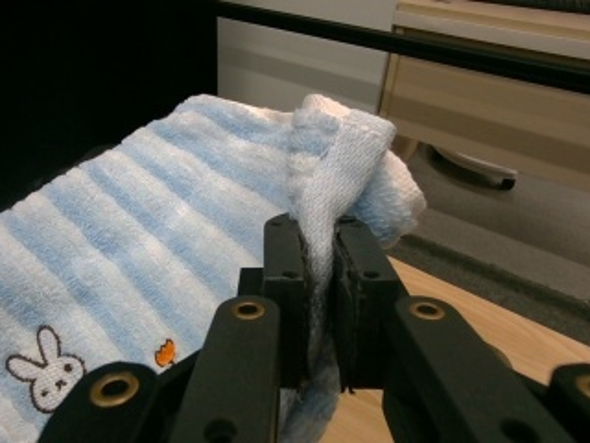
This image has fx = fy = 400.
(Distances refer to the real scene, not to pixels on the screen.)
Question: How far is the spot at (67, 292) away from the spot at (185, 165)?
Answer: around 0.2 feet

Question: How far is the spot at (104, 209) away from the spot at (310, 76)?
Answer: around 4.6 feet

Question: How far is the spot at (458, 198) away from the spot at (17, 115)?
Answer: around 5.5 feet

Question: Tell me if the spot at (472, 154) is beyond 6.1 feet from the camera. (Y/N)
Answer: N

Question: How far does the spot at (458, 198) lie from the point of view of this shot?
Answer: around 5.6 feet

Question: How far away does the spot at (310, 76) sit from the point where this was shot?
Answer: around 4.8 feet

